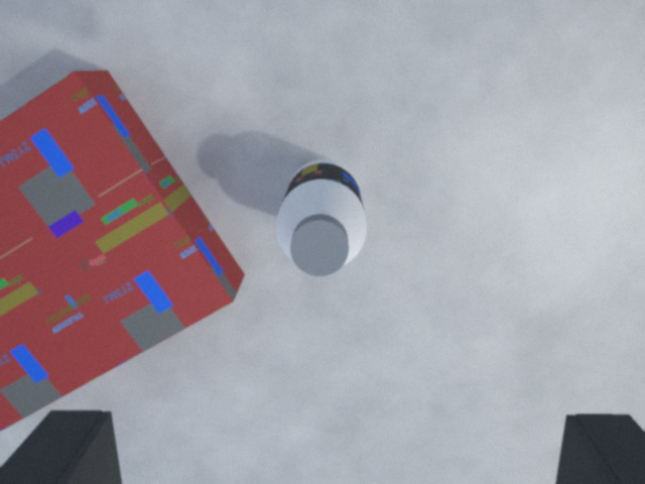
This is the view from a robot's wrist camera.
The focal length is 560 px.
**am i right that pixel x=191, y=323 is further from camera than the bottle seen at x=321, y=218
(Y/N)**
Y

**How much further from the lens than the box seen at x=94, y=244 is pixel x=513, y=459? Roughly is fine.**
about 105 mm

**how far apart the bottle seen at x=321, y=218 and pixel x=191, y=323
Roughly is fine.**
about 144 mm

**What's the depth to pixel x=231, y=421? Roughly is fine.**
about 460 mm

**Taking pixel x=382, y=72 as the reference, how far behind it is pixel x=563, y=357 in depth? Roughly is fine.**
about 61 mm

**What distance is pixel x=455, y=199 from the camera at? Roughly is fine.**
about 401 mm

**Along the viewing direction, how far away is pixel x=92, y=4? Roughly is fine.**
about 367 mm

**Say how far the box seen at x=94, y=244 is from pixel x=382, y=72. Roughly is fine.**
about 221 mm

